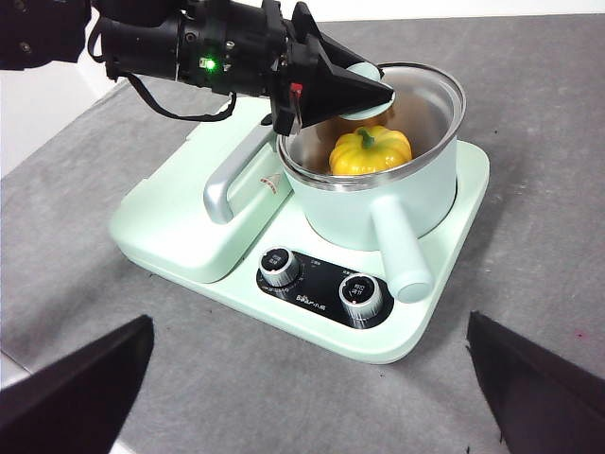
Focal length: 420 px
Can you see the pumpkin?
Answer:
yes
